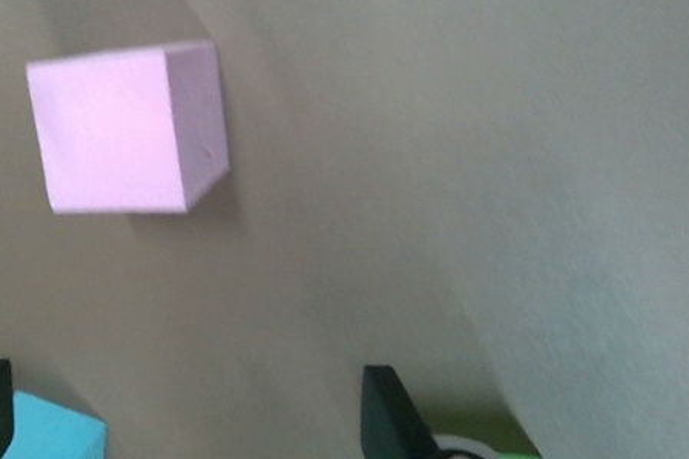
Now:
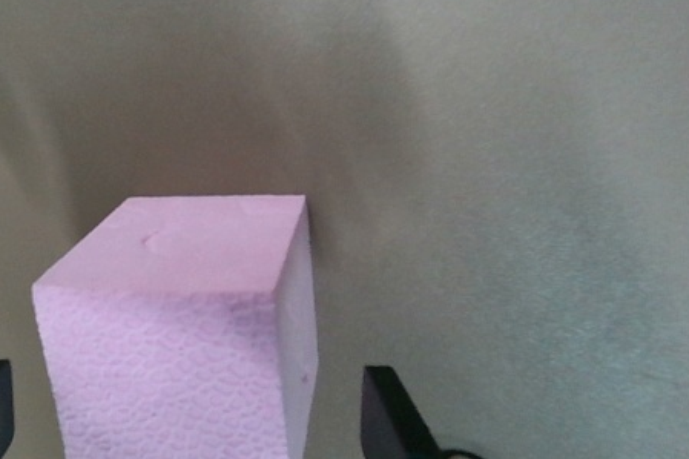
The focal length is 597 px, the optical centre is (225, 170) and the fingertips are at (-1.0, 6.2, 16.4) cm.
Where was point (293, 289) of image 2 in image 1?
[194, 80]
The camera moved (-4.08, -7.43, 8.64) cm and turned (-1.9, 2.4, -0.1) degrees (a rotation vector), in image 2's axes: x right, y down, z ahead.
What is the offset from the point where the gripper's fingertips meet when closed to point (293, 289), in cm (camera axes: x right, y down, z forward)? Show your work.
Same point in image 1: (194, 80)
Lens distortion: small
Without the rotation = (194, 80) rotated by (1.9, -2.4, 0.1) degrees = (169, 59)
Shift in y = 59 − 289 = -230 px
Pixels from centre = 59 − 170 = -111 px
Depth = (focal length × move down − pixels from centre × move ahead) ÷ shift = (597 × (-7.43) − (-111) × 8.64) ÷ (-230) = (-4435.71 − (-959.04)) ÷ (-230) = -3476.67 ÷ (-230) = 15.1 cm
Right of the camera = (x − centre x) × depth ÷ focal length = (293 − 225) × 15.1 ÷ 597 = 1.7 cm
Down from the camera = (y − centre y) × depth ÷ focal length = (289 − 170) × 15.1 ÷ 597 = 3.0 cm
Offset = (right, down, depth) − fingertips = (1.7, 3.0, 15.1) − (-1.0, 6.2, 16.4) = (2.7, -3.2, -1.3) cm
Between the fingers? no
